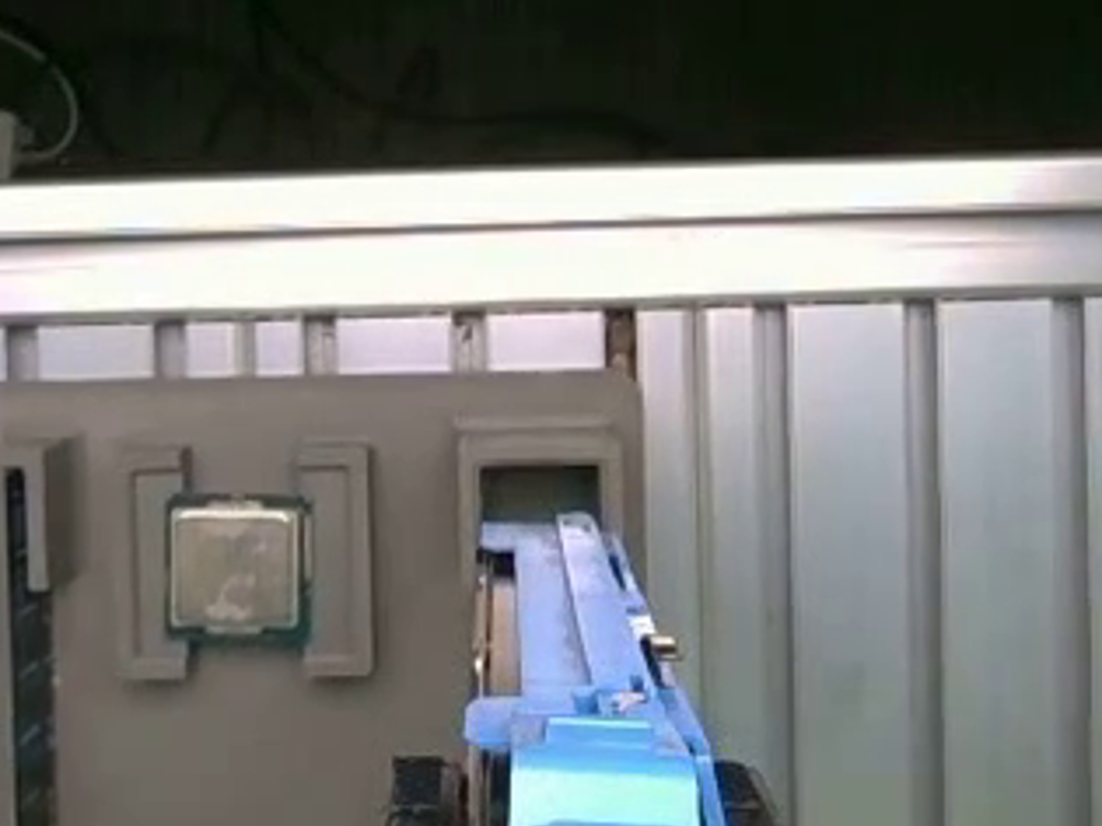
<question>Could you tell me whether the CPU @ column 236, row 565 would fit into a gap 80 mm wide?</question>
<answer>Yes.</answer>
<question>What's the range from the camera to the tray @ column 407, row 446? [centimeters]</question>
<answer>The tray @ column 407, row 446 sits about 35.5 cm away.</answer>
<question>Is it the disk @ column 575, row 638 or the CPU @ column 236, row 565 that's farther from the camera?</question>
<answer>The CPU is further away.</answer>
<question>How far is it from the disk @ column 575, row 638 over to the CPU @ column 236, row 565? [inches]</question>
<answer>7.1 in</answer>
